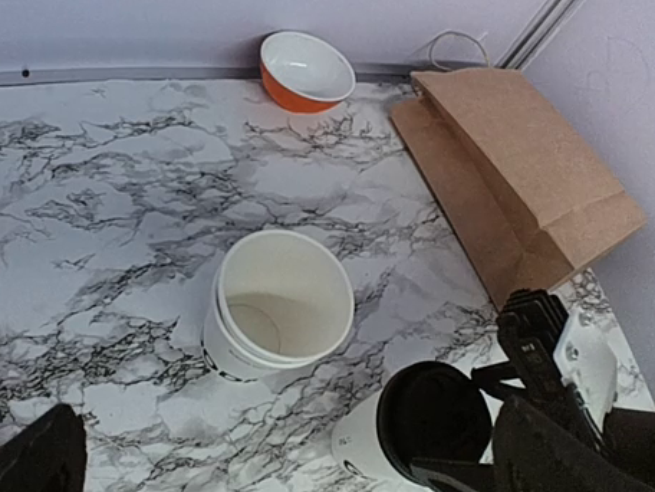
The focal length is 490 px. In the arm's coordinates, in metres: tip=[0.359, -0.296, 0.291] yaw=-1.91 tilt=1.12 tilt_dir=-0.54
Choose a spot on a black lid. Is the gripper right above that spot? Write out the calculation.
Black lid: at (433, 410)
Where the gripper would land: (150, 475)
Offset right in the image ≈ 0.168 m
Offset up in the image ≈ 0.039 m
Image right, in the arm's axes = (cos(yaw), sin(yaw)) = (cos(-1.91), sin(-1.91)) = (-0.333, -0.943)
Image up, in the arm's axes = (-sin(yaw), cos(yaw)) = (0.943, -0.333)
Move = offset right × image right + offset up × image up = 0.168 × (-0.333, -0.943) + 0.039 × (0.943, -0.333) = (-0.019, -0.171) m
Target = tip + move = (0.359, -0.296) + (-0.019, -0.171) = (0.340, -0.467) m
Length of the move = √((-0.019)² + (-0.171)²) = 0.172 m
Lined up (within 0.02 m)? 0.172 ≥ 0.02, so no
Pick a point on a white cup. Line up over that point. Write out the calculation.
White cup: at (282, 302)
Where the gripper would land: (150, 475)
Offset right in the image ≈ 0.085 m
Offset up in the image ≈ 0.136 m
Image right, in the arm's axes = (cos(yaw), sin(yaw)) = (cos(-1.91), sin(-1.91)) = (-0.333, -0.943)
Image up, in the arm's axes = (-sin(yaw), cos(yaw)) = (0.943, -0.333)
Move = offset right × image right + offset up × image up = 0.085 × (-0.333, -0.943) + 0.136 × (0.943, -0.333) = (0.100, -0.125) m
Target = tip + move = (0.359, -0.296) + (0.100, -0.125) = (0.459, -0.421) m
Length of the move = √(0.100² + (-0.125)²) = 0.160 m
Lined up before the move (within 0.02 m)? 0.160 ≥ 0.02, so no
